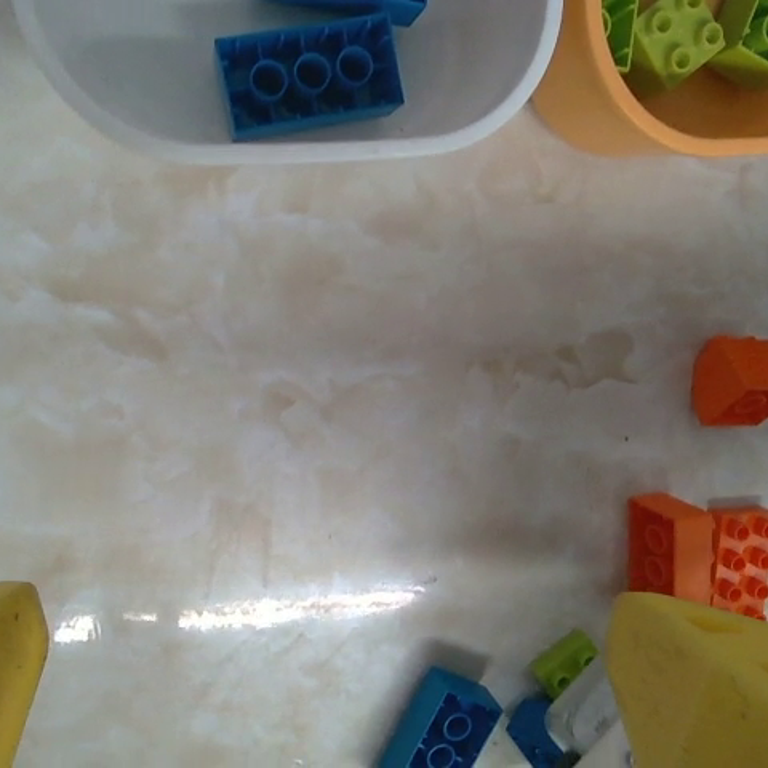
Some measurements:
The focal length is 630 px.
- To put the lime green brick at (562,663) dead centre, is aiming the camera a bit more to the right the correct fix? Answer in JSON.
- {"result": "yes"}
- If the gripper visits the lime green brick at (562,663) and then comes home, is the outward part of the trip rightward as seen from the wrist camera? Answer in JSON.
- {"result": "yes"}
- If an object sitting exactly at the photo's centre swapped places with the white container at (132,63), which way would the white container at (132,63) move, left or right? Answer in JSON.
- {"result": "right"}
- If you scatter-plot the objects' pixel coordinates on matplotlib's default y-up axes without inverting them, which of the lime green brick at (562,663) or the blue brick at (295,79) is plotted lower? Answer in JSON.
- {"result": "the blue brick"}
